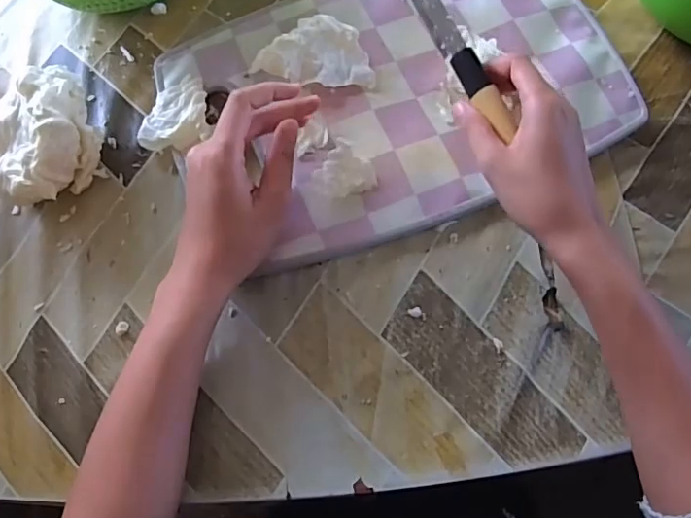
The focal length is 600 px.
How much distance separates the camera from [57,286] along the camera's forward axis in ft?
1.338

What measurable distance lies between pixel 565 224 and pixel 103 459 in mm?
300

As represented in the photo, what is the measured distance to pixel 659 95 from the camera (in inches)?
17.63

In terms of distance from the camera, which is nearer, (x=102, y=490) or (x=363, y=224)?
(x=102, y=490)

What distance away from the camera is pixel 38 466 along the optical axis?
367 mm

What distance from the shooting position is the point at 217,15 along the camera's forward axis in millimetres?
479

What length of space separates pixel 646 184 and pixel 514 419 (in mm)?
210

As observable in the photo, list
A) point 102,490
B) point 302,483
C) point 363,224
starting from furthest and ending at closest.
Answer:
point 363,224 → point 302,483 → point 102,490

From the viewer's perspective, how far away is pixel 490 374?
385 mm

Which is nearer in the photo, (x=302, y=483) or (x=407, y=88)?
(x=302, y=483)

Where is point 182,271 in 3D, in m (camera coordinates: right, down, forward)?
(-0.098, 0.007, 0.351)

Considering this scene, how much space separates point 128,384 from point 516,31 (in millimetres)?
390

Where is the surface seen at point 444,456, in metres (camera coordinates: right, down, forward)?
(0.067, 0.126, 0.370)

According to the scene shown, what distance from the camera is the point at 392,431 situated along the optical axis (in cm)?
37.5

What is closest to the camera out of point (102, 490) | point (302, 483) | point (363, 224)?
point (102, 490)

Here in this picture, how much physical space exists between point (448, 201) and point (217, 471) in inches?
9.47

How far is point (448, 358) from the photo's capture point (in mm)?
388

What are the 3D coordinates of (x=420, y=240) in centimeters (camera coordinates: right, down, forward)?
(5.2, -1.3, 41.3)

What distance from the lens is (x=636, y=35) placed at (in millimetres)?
462

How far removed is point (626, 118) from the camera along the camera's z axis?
426 mm

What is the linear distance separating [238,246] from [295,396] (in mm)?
108

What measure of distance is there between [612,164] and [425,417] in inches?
9.48
